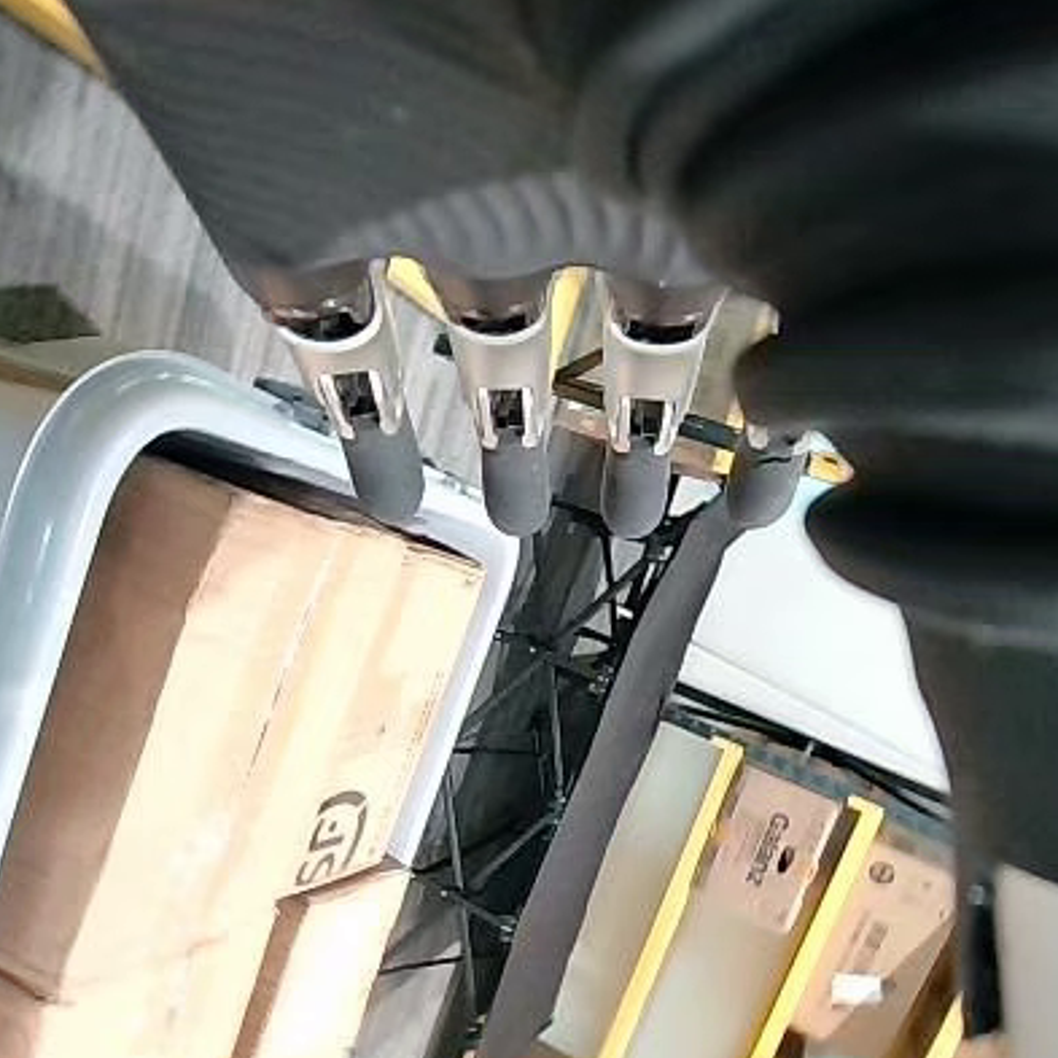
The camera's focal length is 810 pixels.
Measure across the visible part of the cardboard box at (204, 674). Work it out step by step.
Real size: about 24.2 cm
Opposite edges: (99, 984), (264, 500)
Apparent size = sqrt((264 - 99)^2 + (984 - 500)^2) = 511 px
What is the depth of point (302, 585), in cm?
40.6
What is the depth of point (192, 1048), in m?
0.48
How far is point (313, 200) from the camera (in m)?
0.08
